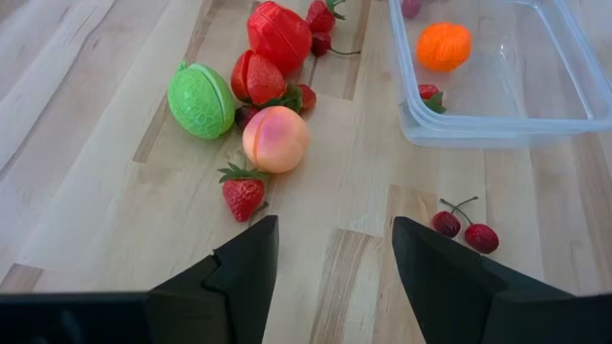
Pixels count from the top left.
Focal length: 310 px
Does the ray from the fingers go within 0.05 metres of the loose strawberry located at <244, 194>?
A. Yes B. No
=> B.
How far forward until the jaws are level with the loose strawberry located at <244, 194>?
A. 0.067 metres B. 0.116 metres
=> B.
